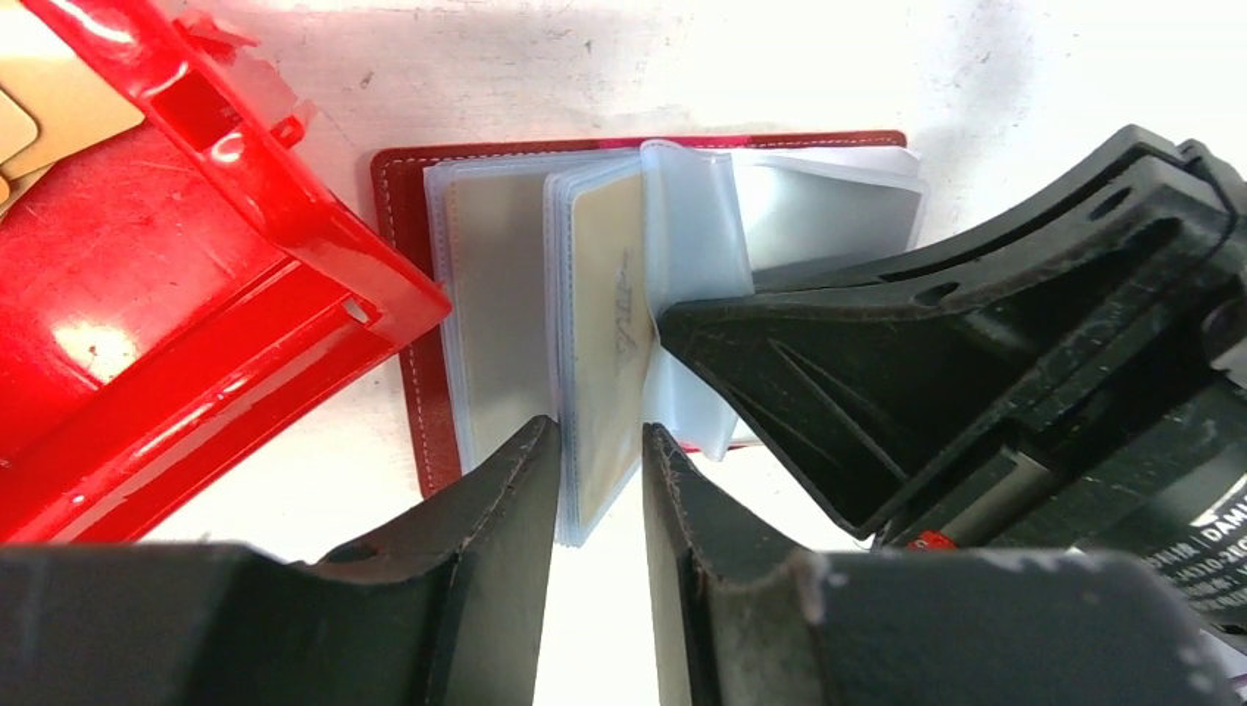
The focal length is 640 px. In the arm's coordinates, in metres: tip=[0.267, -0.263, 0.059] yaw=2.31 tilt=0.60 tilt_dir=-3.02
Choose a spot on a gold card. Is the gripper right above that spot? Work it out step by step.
Gold card: at (80, 111)
Going straight down, the gripper lands at: (591, 422)
Gap right in the picture ≈ -0.093 m
Gap up in the picture ≈ 0.070 m
Picture right, in the arm's axes = (cos(yaw), sin(yaw)) = (cos(2.31), sin(2.31)) = (-0.674, 0.739)
Picture up, in the arm's axes = (-sin(yaw), cos(yaw)) = (-0.739, -0.674)
Move = gap right × picture right + gap up × picture up = -0.093 × (-0.674, 0.739) + 0.070 × (-0.739, -0.674) = (0.011, -0.116) m
New position = tip + move = (0.267, -0.263) + (0.011, -0.116) = (0.278, -0.379) m
Length of the move = √(0.011² + (-0.116)²) = 0.117 m
Lined up (within 0.02 m)? 0.117 ≥ 0.02, so no
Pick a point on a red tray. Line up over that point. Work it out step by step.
Red tray: at (209, 297)
Going straight down, the gripper lands at: (591, 422)
Gap right in the picture ≈ -0.083 m
Gap up in the picture ≈ 0.028 m
Picture right, in the arm's axes = (cos(yaw), sin(yaw)) = (cos(2.31), sin(2.31)) = (-0.674, 0.739)
Picture up, in the arm's axes = (-sin(yaw), cos(yaw)) = (-0.739, -0.674)
Move = gap right × picture right + gap up × picture up = -0.083 × (-0.674, 0.739) + 0.028 × (-0.739, -0.674) = (0.035, -0.080) m
New position = tip + move = (0.267, -0.263) + (0.035, -0.080) = (0.302, -0.343) m
Length of the move = √(0.035² + (-0.080)²) = 0.087 m
Lined up before moving (within 0.02 m)? 0.087 ≥ 0.02, so no
